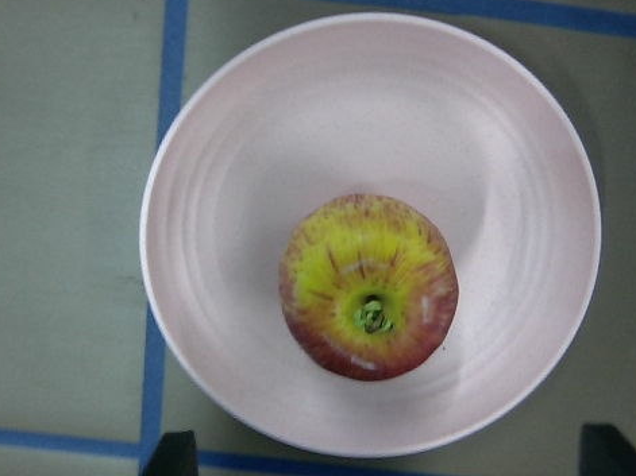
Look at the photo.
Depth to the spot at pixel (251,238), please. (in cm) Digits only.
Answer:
29.4
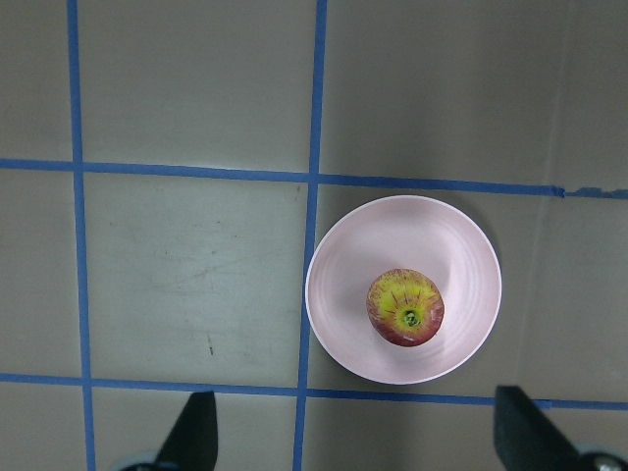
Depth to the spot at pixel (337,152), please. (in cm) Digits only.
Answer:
46.4
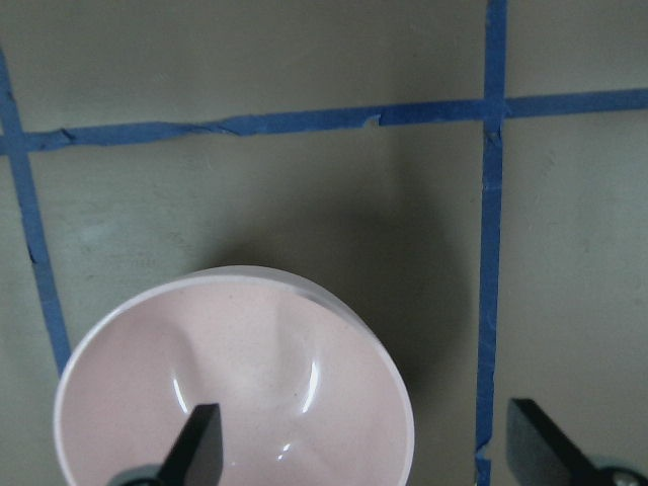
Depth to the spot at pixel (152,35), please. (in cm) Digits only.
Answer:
21.5
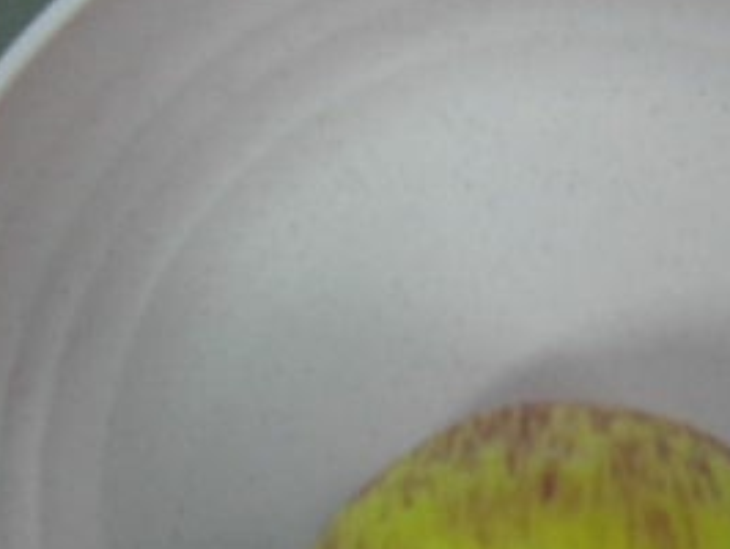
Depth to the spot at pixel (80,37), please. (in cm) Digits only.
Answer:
16.2
